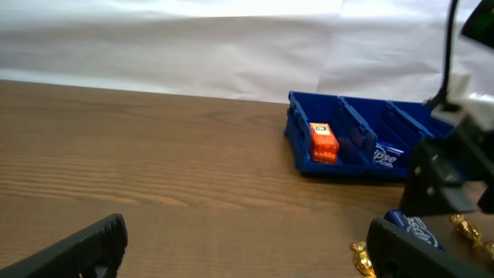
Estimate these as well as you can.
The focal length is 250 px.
Query: is the gripper right of the gold candy at pixel (359, 262)
Result: no
Query: vertical offset of the gold candy at pixel (359, 262) from the tool axis in the gripper frame in cm?
Result: down 17.0 centimeters
Query: How far do I shift left or right to line up with the orange candy at pixel (325, 146) in cm?
Result: right 11.6 centimeters
